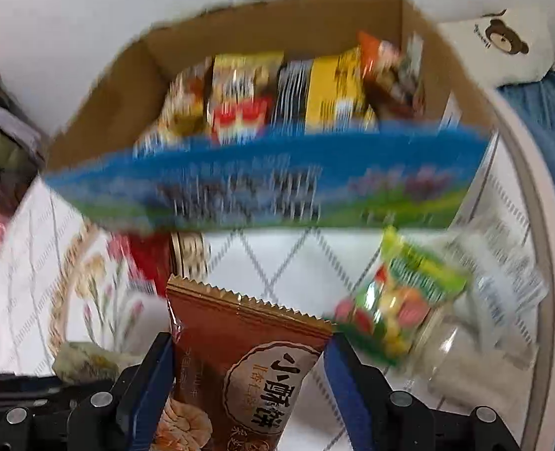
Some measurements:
Prompt: So how far is the spot at pixel (21,223) from the spot at pixel (47,351)? (in mm) Just the number.
Response: 252

Prompt: So how far is the spot at pixel (207,202) from the spot at pixel (208,373)? (in mm) Just the number.
Response: 161

Prompt: So how far is the spot at pixel (233,396) from the spot at pixel (261,185)? (in mm) Just the number.
Response: 145

Prompt: From where this photo was taken, how far away is the spot at pixel (233,396)? (in mm) Just the number.
Response: 98

Prompt: The spot at pixel (21,223) — depth? (in mm) Just the number.
Response: 383

Prompt: Estimate depth: the spot at pixel (47,351). (in mm) Just the number.
Response: 263

Prompt: Please tell me whether the spot at pixel (208,373) or the spot at pixel (261,185) is farther from the camera.
Response: spot at pixel (261,185)

Prompt: Looking at this photo, what's the depth of the spot at pixel (207,202)? (in mm) Just the number.
Response: 238

